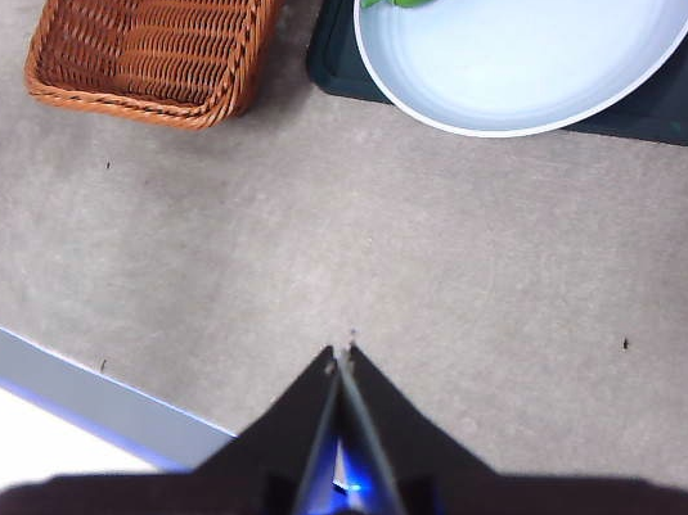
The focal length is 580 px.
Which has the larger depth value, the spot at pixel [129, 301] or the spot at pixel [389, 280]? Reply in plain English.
That would be the spot at pixel [129, 301].
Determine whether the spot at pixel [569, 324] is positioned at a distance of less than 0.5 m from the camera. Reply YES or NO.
YES.
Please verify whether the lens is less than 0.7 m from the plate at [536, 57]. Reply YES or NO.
YES.
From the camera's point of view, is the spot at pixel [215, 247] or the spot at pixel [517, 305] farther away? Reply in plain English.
The farther one is the spot at pixel [215, 247].
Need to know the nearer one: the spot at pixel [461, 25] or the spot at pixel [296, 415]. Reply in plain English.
The spot at pixel [296, 415] is closer to the camera.
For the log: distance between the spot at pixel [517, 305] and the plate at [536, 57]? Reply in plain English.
About 0.149 m, straight-line.
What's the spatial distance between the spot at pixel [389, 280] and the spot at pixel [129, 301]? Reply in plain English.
Just about 0.200 m.
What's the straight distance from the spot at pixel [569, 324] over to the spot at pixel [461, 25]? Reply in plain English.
Looks like 0.198 m.
